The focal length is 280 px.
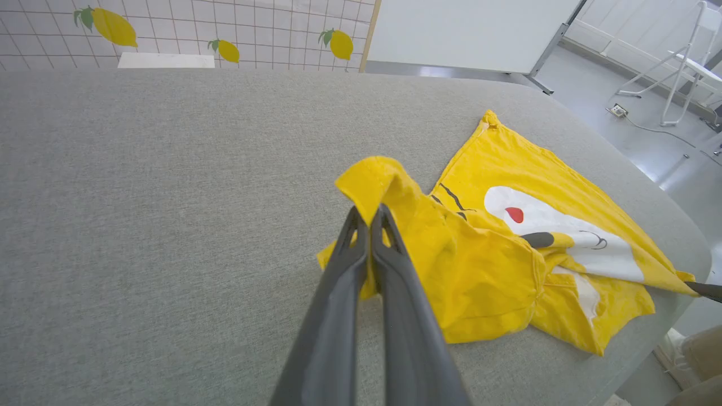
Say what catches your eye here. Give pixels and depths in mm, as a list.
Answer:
- garment (479, 254): 200 mm
- white board (468, 34): 1232 mm

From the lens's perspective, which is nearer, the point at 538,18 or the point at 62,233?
the point at 62,233

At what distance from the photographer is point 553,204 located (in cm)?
31.5

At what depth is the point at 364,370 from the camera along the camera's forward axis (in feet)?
0.572

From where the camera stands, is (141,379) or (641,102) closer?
(141,379)

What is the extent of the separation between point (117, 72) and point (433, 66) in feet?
4.179

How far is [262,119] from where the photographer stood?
295 millimetres

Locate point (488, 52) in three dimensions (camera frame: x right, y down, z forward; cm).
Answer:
(64.8, -71.0, 135.9)

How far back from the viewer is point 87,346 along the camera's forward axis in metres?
0.146

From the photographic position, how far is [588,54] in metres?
2.556

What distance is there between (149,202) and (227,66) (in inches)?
29.24

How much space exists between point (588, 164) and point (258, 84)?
0.508 meters

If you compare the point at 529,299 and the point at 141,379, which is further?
the point at 529,299

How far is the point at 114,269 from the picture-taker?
17.2 cm

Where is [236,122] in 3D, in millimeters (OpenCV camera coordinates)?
(-127, -74, 283)

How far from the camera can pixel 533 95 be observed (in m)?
0.592

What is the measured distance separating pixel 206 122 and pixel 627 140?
2227mm

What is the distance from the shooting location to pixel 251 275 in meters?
0.190
